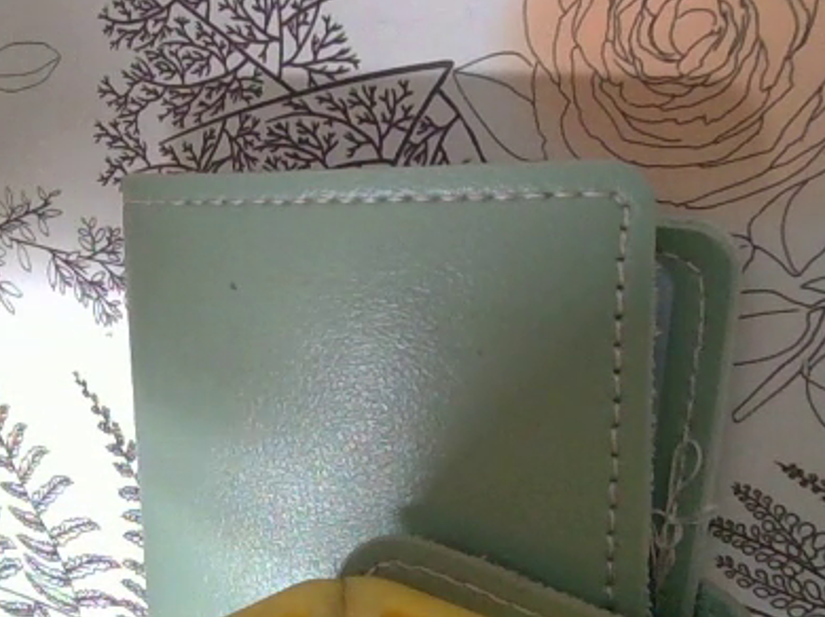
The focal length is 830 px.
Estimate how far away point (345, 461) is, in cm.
9.8
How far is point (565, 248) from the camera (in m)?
0.082
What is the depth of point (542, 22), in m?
0.097
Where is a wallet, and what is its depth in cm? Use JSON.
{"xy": [438, 379], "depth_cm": 9.0}
